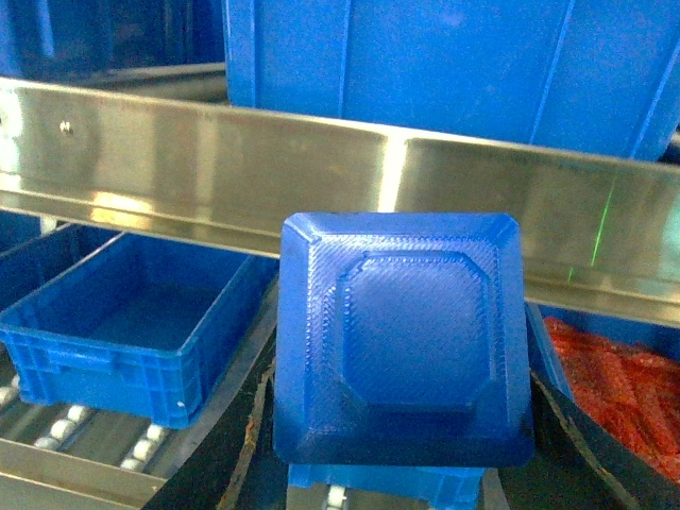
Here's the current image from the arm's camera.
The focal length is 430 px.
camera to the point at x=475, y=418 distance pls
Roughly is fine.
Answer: The depth is 7 cm.
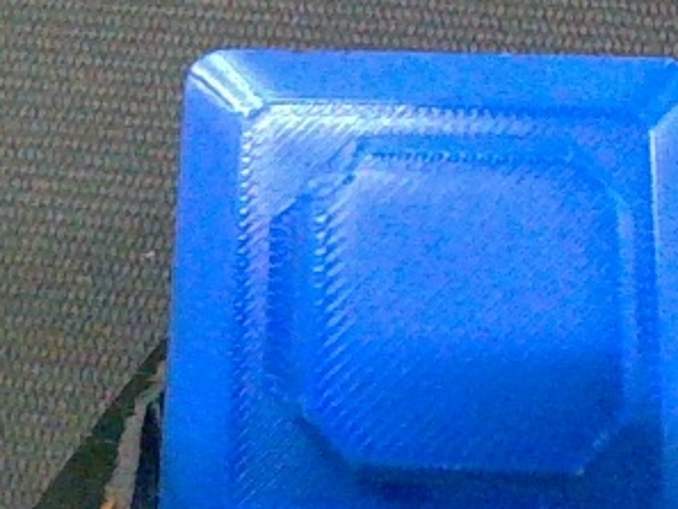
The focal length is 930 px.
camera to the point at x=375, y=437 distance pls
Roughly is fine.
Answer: The depth is 7 cm.
